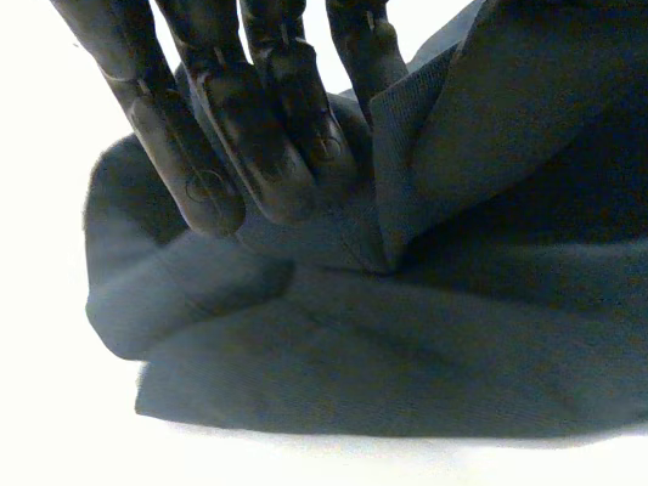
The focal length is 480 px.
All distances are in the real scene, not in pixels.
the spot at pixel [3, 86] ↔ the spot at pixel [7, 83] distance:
0.6 cm
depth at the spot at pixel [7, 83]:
46.3 cm
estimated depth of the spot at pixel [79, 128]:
50.5 cm
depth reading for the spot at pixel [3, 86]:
46.0 cm
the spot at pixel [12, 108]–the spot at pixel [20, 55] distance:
5.3 cm
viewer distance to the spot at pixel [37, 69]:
47.7 cm
